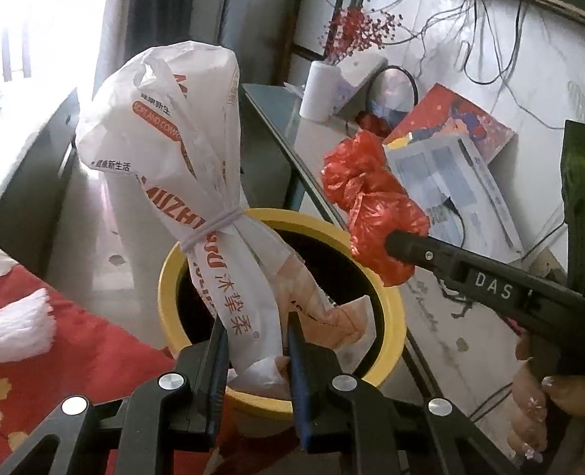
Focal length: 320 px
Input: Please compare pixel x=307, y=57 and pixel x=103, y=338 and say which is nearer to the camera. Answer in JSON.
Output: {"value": "pixel x=103, y=338"}
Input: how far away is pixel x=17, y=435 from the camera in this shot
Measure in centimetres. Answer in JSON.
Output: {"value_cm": 10.4}
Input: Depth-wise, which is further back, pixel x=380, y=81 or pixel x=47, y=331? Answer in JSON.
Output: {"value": "pixel x=380, y=81"}
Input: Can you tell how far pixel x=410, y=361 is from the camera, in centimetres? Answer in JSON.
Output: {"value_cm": 39.7}
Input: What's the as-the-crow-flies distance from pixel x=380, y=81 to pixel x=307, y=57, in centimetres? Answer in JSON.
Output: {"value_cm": 69.9}
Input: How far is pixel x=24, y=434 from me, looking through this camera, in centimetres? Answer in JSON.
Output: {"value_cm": 10.7}
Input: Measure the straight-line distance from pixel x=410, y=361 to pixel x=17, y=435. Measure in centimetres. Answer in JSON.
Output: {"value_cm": 44.0}
